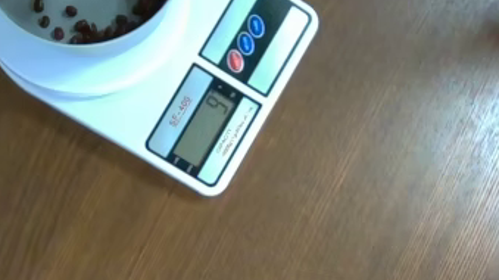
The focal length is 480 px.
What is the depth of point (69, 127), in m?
0.346
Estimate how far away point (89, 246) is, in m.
0.339
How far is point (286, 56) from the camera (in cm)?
33.4
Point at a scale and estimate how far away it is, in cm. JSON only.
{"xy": [177, 96], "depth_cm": 32.5}
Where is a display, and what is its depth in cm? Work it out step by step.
Pixel: (211, 117)
Edges: (185, 159), (222, 96)
Size in the image = √((222 - 185)² + (159 - 96)²) = 73 px
Real size ≈ 5.1 cm
Distance from the camera = focal length · real size / size in the image = 480 · 5.1 / 73 = 33.5 cm
